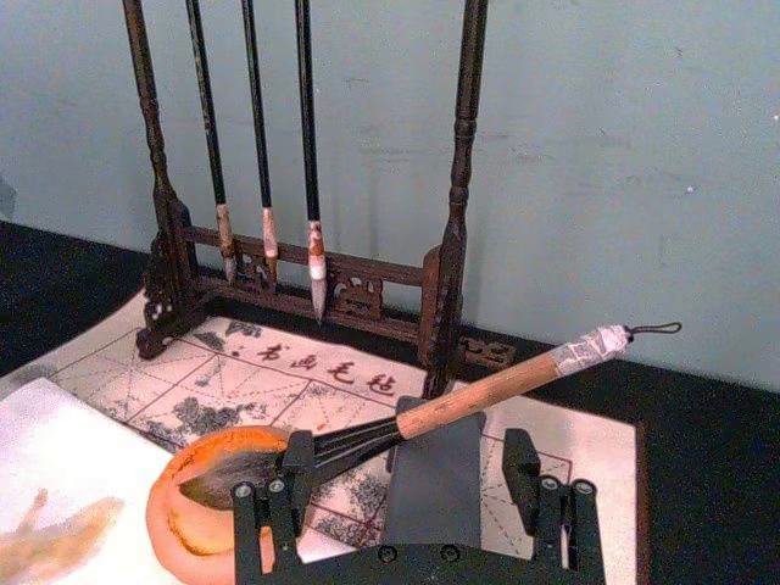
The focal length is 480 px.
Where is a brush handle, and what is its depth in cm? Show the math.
Position in the image: (602, 344)
Endpoints: (400, 431), (628, 333)
Size in pixels = sqrt((628 - 400)^2 + (431 - 333)^2) = 248 px
True size ≈ 11.5 cm
Distance from the camera = focal length * true size / size in pixels = 480 * 11.5 / 248 = 22.3 cm
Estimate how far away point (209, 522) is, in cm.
25.9
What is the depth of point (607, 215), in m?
0.387
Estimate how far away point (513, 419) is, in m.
0.353
